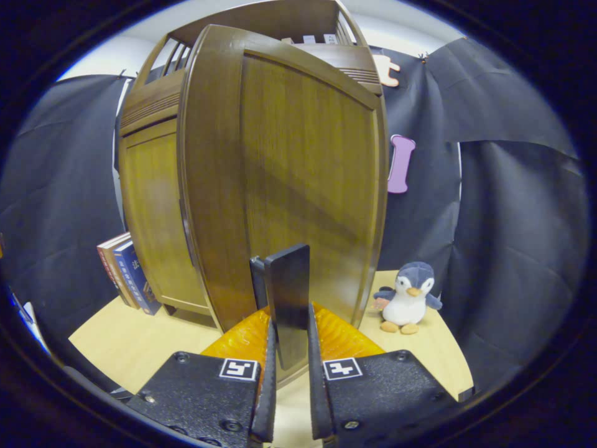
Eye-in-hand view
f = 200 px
Q1. Tell me the distance from the camera to the surface at (388, 337).
a: 43.4 cm
b: 88.5 cm
A1. a

Q2. What distance is the surface at (432, 130) from the camera at?
a: 104.5 cm
b: 72.6 cm
A2. b

Q3. Would you say the surface at (206, 155) sits under 9 cm away from the camera?
a: No
b: Yes
A3. a

Q4. Which has more distance from the camera: the surface at (153, 251) or the surface at (224, 87)?
a: the surface at (224, 87)
b: the surface at (153, 251)
A4. b

Q5. How far is the surface at (428, 309) from where the picture was taken?
a: 94.4 cm
b: 49.5 cm
A5. b

Q6. If I'm looking through this camera, how far away is the surface at (391, 116)?
a: 117.5 cm
b: 74.6 cm
c: 185.0 cm
A6. b

Q7. Can you measure the surface at (428, 309) to the surface at (432, 130)?
a: 91.3 cm
b: 189.4 cm
c: 21.2 cm
d: 44.0 cm
A7. a

